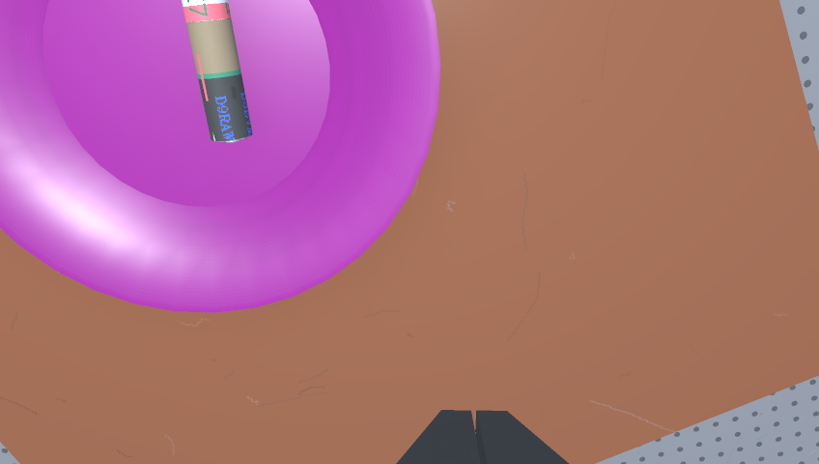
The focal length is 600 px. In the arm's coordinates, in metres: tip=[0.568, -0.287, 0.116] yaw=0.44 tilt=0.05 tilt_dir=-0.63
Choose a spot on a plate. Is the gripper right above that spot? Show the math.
Plate: at (185, 198)
Going straight down, the gripper lands at: (430, 182)
Offset right in the image ~ -0.092 m
Offset up in the image ~ -0.005 m
Image right, in the arm's axes = (cos(yaw), sin(yaw)) = (cos(0.44), sin(0.44)) = (0.905, 0.426)
Image up, in the arm's axes = (-sin(yaw), cos(yaw)) = (-0.426, 0.905)
Move = offset right * image right + offset up * image up = -0.092 * (0.905, 0.426) + (-0.005) * (-0.426, 0.905) = (-0.081, -0.044) m
Goal = tip + move = (0.568, -0.287) + (-0.081, -0.044) = (0.487, -0.331) m
Length of the move = sqrt((-0.081)**2 + (-0.044)**2) = 0.092 m
Lined up (within 0.02 m)? 0.092 >= 0.02, so no
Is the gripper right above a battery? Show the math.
Battery: at (217, 69)
Going straight down, the gripper lands at: (430, 182)
Offset right in the image ~ -0.071 m
Offset up in the image ~ 0.043 m
Image right, in the arm's axes = (cos(yaw), sin(yaw)) = (cos(0.44), sin(0.44)) = (0.905, 0.426)
Image up, in the arm's axes = (-sin(yaw), cos(yaw)) = (-0.426, 0.905)
Move = offset right * image right + offset up * image up = -0.071 * (0.905, 0.426) + 0.043 * (-0.426, 0.905) = (-0.083, 0.009) m
Goal = tip + move = (0.568, -0.287) + (-0.083, 0.009) = (0.485, -0.278) m
Length of the move = sqrt((-0.083)**2 + 0.009**2) = 0.083 m
Lined up (within 0.02 m)? 0.083 >= 0.02, so no
